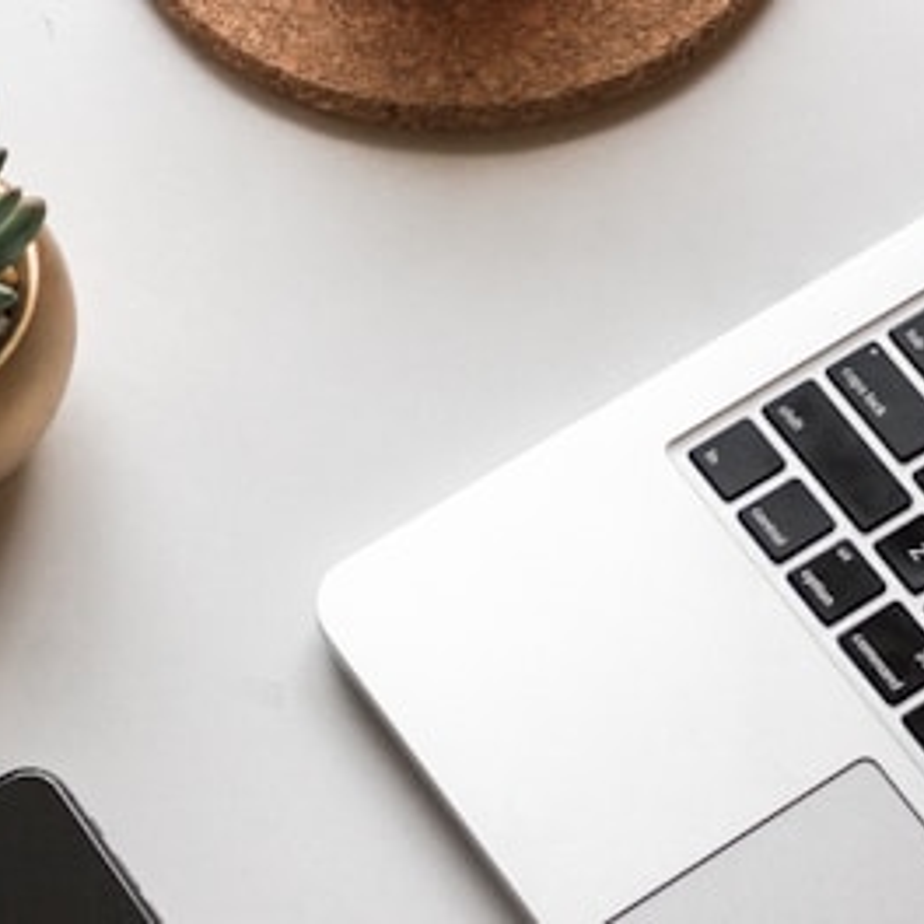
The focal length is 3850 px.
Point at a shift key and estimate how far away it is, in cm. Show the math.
Position in the image: (838, 456)
Edges: (785, 397), (890, 516)
Size in pixels = √((890 - 785)² + (516 - 397)²) = 159 px
Actual size ≈ 3.7 cm
Distance = focal length · actual size / size in pixels = 3850 · 3.7 / 159 = 89.6 cm
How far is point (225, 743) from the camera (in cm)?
88.0
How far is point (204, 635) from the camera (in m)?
0.89
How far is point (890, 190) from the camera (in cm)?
97.5
